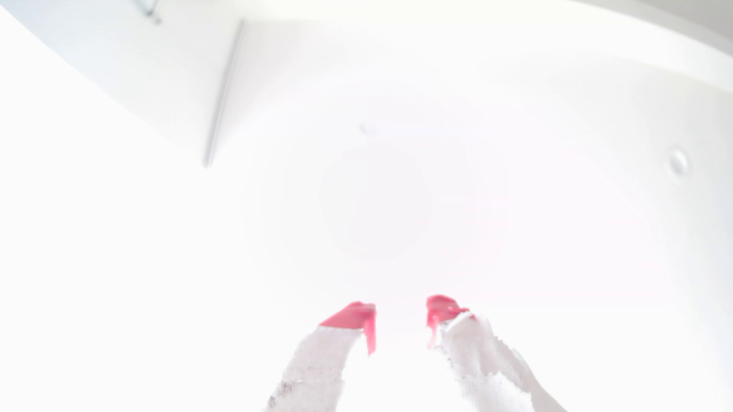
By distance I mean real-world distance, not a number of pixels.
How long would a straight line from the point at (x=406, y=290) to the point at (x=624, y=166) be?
4.5 inches
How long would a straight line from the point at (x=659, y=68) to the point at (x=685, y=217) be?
3.1 inches
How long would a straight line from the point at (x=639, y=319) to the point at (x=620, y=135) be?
3.4 inches
